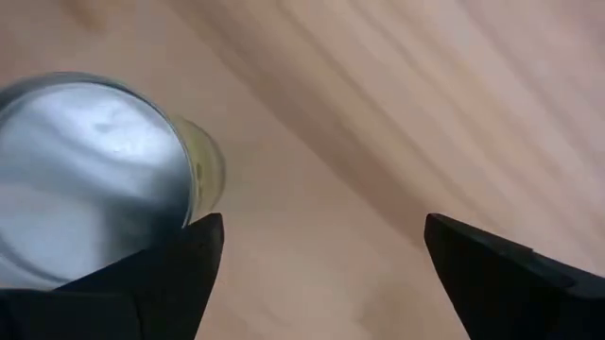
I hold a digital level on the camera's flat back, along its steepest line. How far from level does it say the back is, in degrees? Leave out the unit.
9
